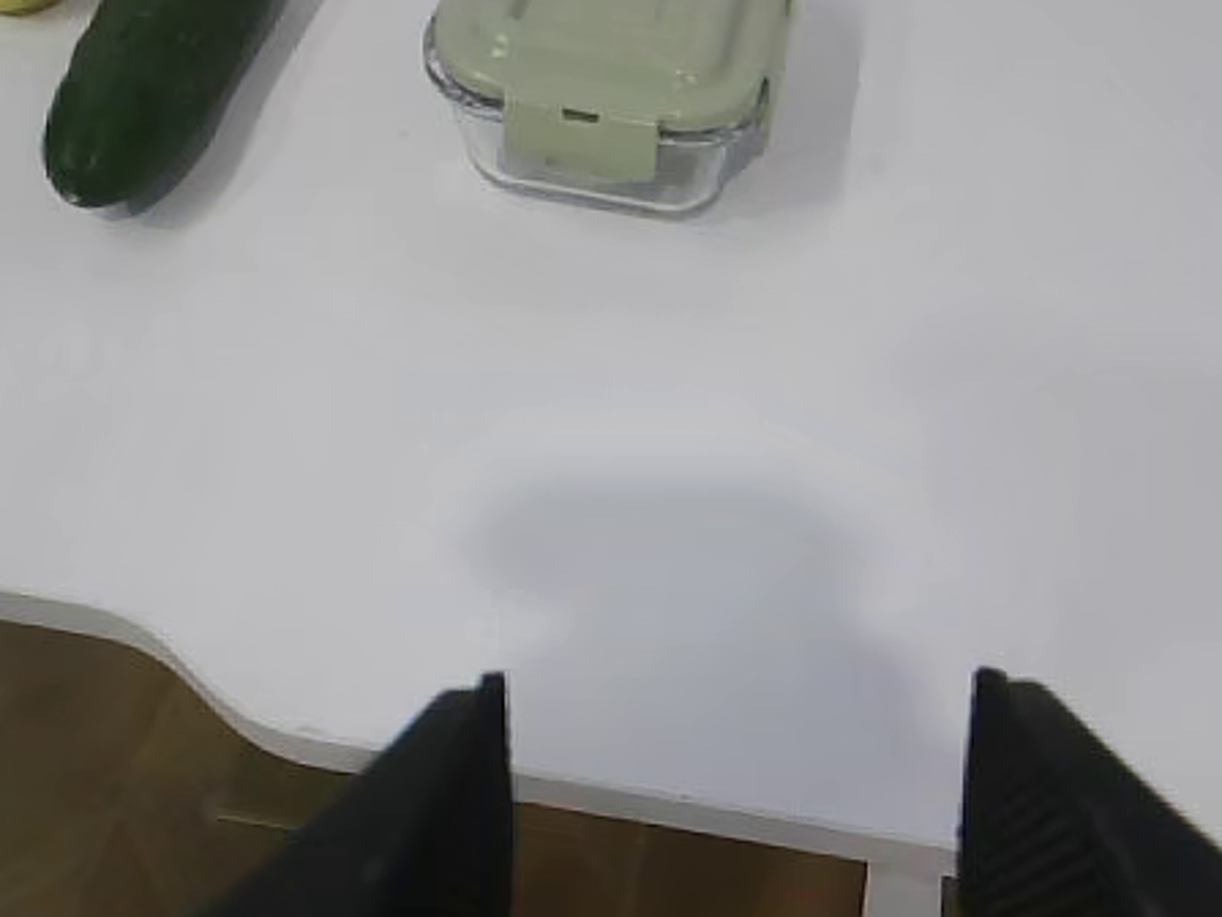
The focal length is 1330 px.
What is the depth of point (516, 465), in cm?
37.9
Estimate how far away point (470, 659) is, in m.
0.343
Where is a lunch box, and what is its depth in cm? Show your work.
Pixel: (620, 36)
Endpoints: (424, 51), (784, 51)
Span in pixels = 784 - 424 = 360 px
Physical span: about 10.9 cm
Distance = focal length * physical span / span in pixels = 1330 * 10.9 / 360 = 40.3 cm
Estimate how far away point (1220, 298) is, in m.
0.443
